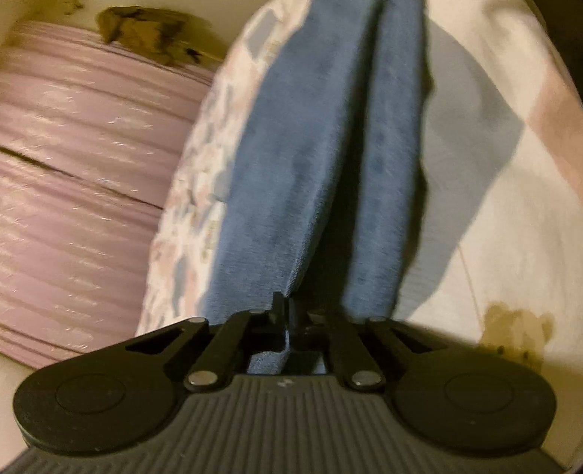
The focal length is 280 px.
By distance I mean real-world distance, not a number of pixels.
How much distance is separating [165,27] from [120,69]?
48.6 centimetres

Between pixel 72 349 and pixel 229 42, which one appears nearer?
pixel 72 349

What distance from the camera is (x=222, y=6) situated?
147.9 centimetres

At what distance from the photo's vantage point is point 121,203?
1.648m

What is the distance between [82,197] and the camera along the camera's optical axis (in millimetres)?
1499

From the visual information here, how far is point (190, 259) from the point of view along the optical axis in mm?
485

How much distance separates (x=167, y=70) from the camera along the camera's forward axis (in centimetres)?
172.9

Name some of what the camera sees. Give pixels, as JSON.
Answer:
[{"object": "patterned bedspread", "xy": [515, 202]}, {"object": "blue jeans", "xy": [291, 172]}]

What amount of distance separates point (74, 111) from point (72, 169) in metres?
0.451

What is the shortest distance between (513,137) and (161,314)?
2.490ft

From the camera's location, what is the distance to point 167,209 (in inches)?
45.10

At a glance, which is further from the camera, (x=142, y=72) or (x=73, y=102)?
(x=142, y=72)

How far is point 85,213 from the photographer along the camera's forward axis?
1.517 m

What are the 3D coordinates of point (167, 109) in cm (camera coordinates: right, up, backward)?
(-92.9, 95.6, -178.9)

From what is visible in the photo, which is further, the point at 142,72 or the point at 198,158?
the point at 142,72

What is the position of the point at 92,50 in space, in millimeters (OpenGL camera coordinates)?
(-1557, 1455, -1380)

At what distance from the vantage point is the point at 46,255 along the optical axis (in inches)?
53.72

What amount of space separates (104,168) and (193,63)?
107.5 cm
